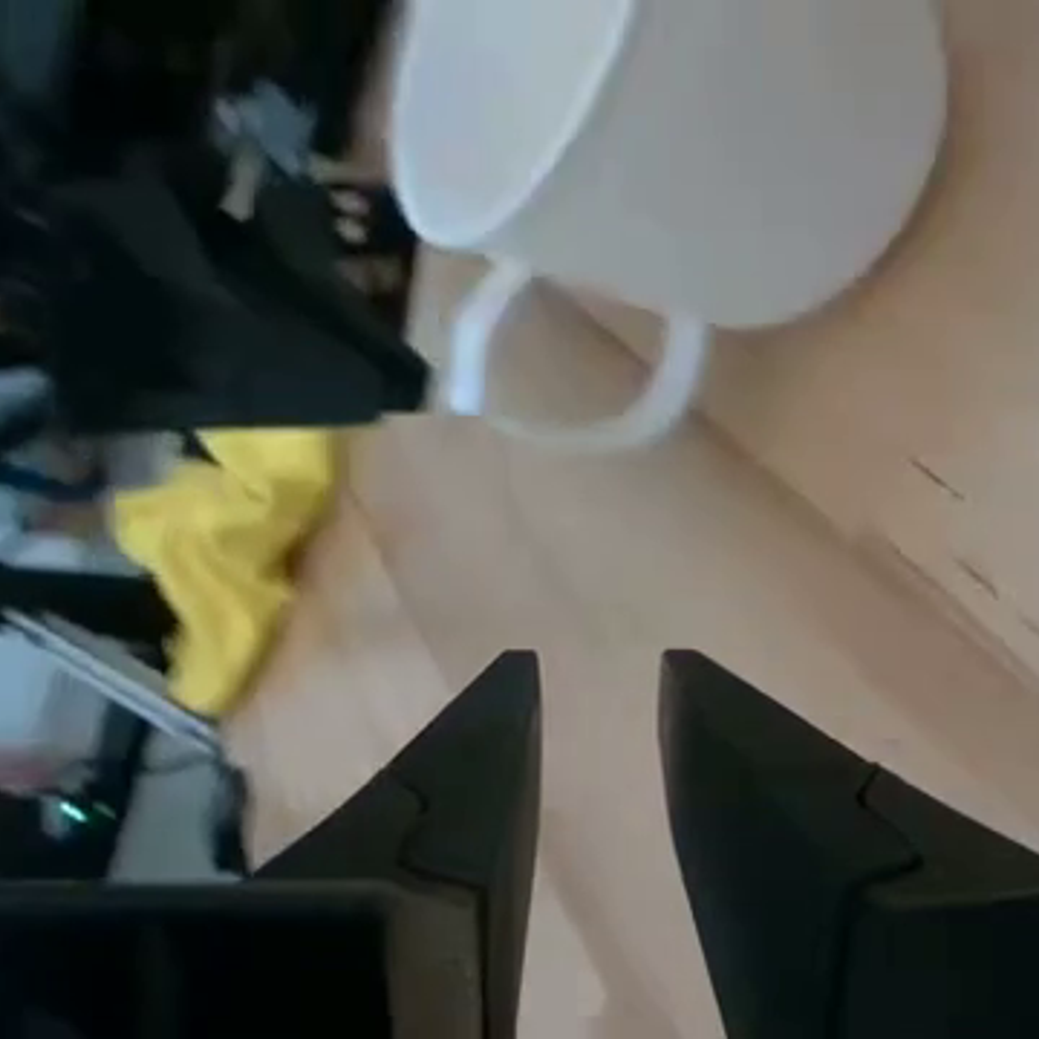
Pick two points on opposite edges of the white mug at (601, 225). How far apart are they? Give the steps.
Real size ~ 10.2 cm
Endpoints: (414, 225), (899, 225)
Size in the image = 899 - 414 = 485 px
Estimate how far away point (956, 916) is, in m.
0.051
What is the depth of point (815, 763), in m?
0.076
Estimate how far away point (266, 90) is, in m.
0.491
